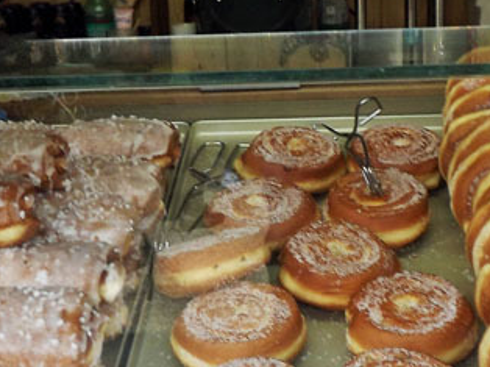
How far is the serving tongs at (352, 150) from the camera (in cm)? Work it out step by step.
Endpoints: (371, 96), (371, 195)
Physical span ≈ 11.5 cm
Span in pixels = 195 - 96 = 99 px
Focal length ≈ 950 px
Depth = focal length × physical span / span in pixels = 950 × 11.5 / 99 = 110.4 cm
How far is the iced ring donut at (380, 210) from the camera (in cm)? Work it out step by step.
Endpoints: (325, 210), (429, 210)
Physical span ≈ 11.7 cm
Span in pixels = 429 - 325 = 104 px
Depth = focal length × physical span / span in pixels = 950 × 11.7 / 104 = 106.9 cm
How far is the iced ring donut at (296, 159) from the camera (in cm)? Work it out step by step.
Endpoints: (247, 146), (344, 167)
Physical span ≈ 11.7 cm
Span in pixels = √((344 - 247)² + (167 - 146)²) = 99 px
Depth = focal length × physical span / span in pixels = 950 × 11.7 / 99 = 112.3 cm
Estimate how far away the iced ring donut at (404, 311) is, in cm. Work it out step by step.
Endpoints: (345, 312), (478, 327)
Physical span ≈ 12.6 cm
Span in pixels = √((478 - 345)² + (327 - 312)²) = 134 px
Depth = focal length × physical span / span in pixels = 950 × 12.6 / 134 = 89.3 cm
